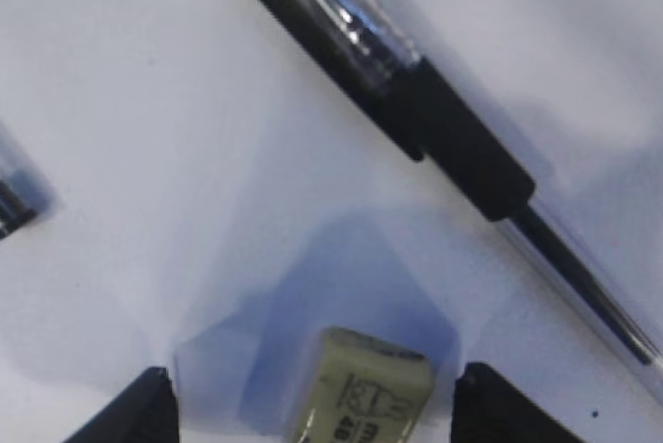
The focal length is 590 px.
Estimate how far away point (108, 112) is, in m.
0.107
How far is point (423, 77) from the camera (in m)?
0.097
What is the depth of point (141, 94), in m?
0.106
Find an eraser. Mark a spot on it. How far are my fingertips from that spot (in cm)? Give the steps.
Where the fingertips would meet: at (310, 381), depth ≈ 12.1 cm
Eraser: at (355, 419), depth ≈ 11.4 cm
Ahead = object depth - fingertip depth = 11.4 - 12.1 = -0.7 cm
Right of the fingertips ≈ 0.9 cm
Down from the fingertips ≈ 0.6 cm
Total distance = √(ahead² + right² + down²) = √((-0.7)² + 0.9² + 0.6²) = 1.3 cm
